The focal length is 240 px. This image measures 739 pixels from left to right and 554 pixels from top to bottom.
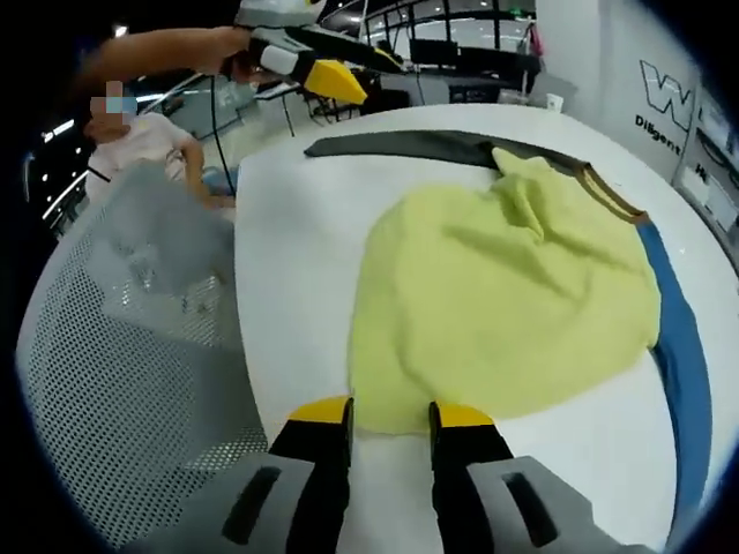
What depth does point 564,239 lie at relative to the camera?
162 mm

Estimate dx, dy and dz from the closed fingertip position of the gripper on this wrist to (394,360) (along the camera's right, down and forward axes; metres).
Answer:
(-0.005, -0.015, 0.007)

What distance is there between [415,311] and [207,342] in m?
0.158

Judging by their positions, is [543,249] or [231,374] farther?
[543,249]

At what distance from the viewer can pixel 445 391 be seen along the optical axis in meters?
0.121

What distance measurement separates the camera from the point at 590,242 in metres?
0.158

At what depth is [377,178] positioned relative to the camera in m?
0.262

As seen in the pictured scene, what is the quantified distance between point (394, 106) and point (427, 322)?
2.751m

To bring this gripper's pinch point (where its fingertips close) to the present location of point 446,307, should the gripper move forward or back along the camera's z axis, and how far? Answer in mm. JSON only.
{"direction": "forward", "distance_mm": 24}

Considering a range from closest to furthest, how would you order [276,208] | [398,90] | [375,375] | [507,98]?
[375,375], [276,208], [507,98], [398,90]

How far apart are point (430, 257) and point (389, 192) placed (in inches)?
4.14

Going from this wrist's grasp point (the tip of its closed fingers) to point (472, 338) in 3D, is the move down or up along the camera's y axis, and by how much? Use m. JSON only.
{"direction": "up", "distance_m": 0.026}

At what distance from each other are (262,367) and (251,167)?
0.387 metres

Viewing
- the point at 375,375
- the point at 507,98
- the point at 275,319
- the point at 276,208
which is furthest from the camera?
the point at 507,98

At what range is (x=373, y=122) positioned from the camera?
1.384 feet

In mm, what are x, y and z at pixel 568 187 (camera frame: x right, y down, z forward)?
(235, -129, 224)

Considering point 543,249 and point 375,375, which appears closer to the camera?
point 375,375

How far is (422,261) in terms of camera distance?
0.175 meters

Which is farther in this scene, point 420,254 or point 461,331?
point 420,254

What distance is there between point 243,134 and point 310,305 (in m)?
4.606

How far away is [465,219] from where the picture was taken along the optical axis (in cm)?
19.8

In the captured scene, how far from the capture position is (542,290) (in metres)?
0.150

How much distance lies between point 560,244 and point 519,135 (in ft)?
1.137

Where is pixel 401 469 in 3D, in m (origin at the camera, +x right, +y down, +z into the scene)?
(0.009, 0.091, 0.099)

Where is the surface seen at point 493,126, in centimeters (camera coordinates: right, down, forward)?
(22.8, -33.8, 38.6)

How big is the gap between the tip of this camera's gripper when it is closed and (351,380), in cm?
3.0

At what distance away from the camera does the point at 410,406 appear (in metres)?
0.118
